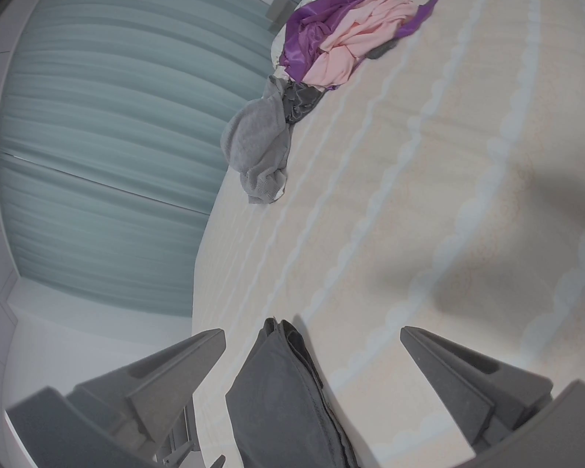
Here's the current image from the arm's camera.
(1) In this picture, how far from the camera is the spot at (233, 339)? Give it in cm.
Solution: 38.0 centimetres
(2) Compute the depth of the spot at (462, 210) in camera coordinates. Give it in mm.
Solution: 98 millimetres
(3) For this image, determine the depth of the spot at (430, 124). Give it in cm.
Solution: 12.6 centimetres
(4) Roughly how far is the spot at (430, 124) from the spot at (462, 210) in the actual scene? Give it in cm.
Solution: 8.4 centimetres
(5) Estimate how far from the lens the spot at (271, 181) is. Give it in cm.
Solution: 32.9 centimetres
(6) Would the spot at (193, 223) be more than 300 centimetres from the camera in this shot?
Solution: no
